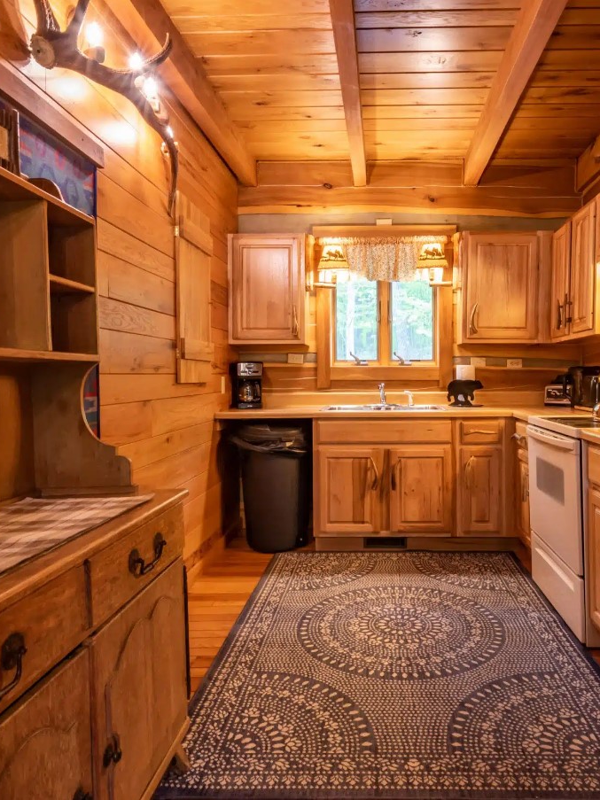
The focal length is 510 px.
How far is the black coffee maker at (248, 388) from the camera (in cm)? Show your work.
Opposite edges: (246, 361), (246, 408)
True size ≈ 32.6 cm
Size in pixels = 408 - 361 = 47 px
Depth = focal length · true size / size in pixels = 510 · 32.6 / 47 = 353.7 cm
